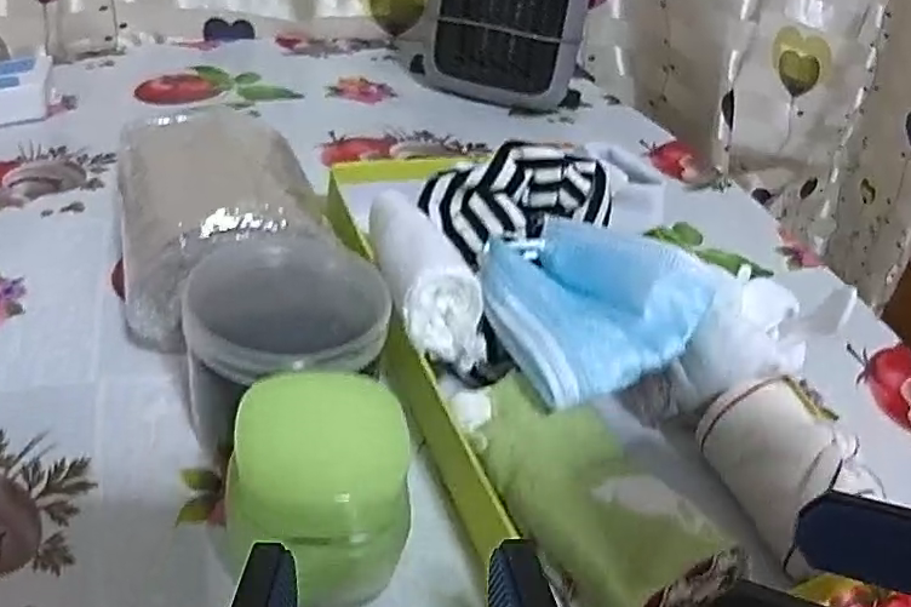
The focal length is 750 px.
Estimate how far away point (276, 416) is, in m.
0.202
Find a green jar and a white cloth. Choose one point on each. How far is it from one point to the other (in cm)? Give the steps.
Green jar: at (316, 480), depth ≈ 18.9 cm
White cloth: at (437, 295), depth ≈ 25.7 cm
Gap in the image plane ≈ 6.5 cm
Depth gap = 25.7 − 18.9 = 6.8 cm
Distance = √(gap in the image plane² + depth gap²) = √(6.5² + 6.8²) = 9.4 cm
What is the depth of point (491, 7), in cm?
50.6
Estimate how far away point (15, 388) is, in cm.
28.0
